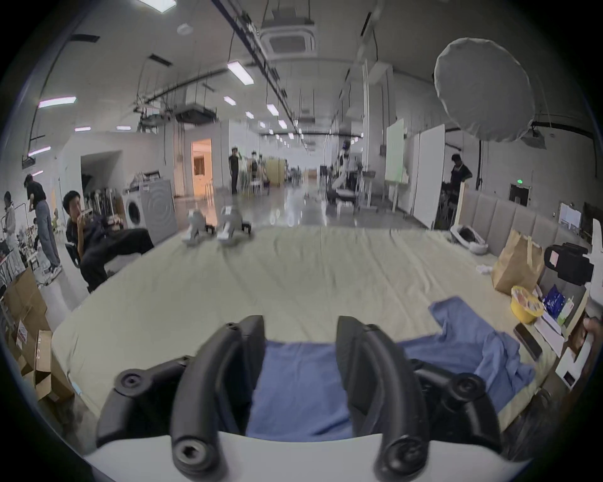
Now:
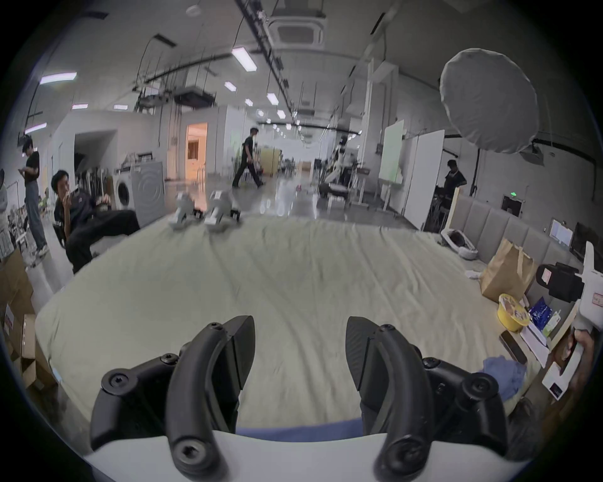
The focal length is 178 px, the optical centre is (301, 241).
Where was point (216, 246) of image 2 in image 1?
[230, 260]
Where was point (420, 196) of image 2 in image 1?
[426, 194]
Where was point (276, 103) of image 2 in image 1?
[276, 113]
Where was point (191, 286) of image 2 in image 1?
[208, 300]
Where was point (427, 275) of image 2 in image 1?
[438, 273]
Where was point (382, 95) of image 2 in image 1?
[379, 96]
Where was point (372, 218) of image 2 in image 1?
[382, 220]
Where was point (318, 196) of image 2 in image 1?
[326, 203]
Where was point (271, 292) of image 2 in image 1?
[286, 301]
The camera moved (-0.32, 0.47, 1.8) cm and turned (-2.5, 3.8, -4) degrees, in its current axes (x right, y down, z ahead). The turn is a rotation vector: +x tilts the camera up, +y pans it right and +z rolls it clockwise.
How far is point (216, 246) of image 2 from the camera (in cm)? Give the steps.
Match in image 1: (230, 260)
Lens distortion: too large to triangulate
Depth by eye ≈ 64.0 cm
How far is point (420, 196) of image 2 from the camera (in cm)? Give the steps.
Match in image 1: (426, 194)
Lens distortion: too large to triangulate
Depth by eye ≈ 272.1 cm
